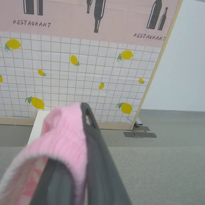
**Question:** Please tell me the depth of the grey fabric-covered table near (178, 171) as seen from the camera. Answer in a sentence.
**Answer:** The camera sees the grey fabric-covered table near (178, 171) at a depth of 45.4 cm.

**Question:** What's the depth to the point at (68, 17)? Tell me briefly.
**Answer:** The depth of the point at (68, 17) is 60.2 cm.

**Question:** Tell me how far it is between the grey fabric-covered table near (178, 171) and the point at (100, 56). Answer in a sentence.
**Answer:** Measured in 3D, the distance from the grey fabric-covered table near (178, 171) to the point at (100, 56) is 58.1 cm.

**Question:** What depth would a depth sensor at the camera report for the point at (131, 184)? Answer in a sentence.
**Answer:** The range from the camera to the point at (131, 184) is 37.8 cm.

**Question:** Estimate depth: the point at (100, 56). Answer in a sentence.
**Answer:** From where the picture was taken, the point at (100, 56) is about 74.5 cm away.

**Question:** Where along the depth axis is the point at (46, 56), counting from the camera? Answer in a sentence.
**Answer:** The distance between the lens and the point at (46, 56) is 67.4 cm.

